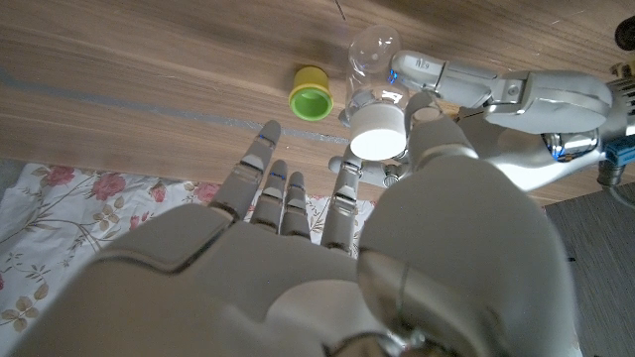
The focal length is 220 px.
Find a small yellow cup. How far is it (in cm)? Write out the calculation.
Location: (310, 97)
Edges: (290, 93), (330, 93)
Size in pixels = 330 - 290 = 40 px
Real size: about 4.6 cm
Depth = focal length * real size / size in pixels = 220 * 4.6 / 40 = 25.3 cm
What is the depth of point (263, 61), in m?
0.26
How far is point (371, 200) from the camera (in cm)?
68.6
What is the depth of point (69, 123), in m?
0.35
